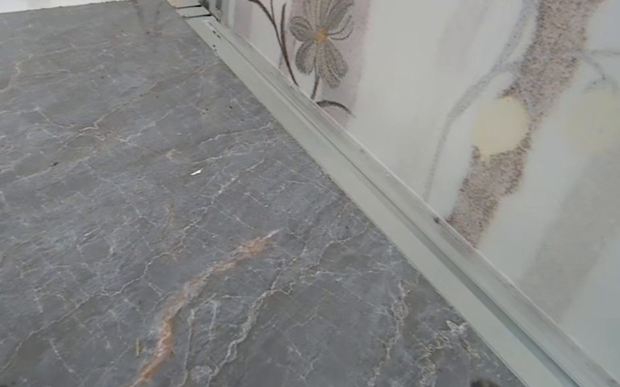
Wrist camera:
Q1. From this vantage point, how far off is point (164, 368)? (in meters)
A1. 0.22 meters.

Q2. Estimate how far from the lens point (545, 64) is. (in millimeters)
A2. 307 millimeters.

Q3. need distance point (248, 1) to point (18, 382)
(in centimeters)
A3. 48 centimeters.

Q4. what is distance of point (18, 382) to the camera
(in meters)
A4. 0.20 meters.

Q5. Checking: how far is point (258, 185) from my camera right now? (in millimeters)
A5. 324 millimeters.

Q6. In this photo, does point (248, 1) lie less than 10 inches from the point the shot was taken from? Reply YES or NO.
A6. NO.

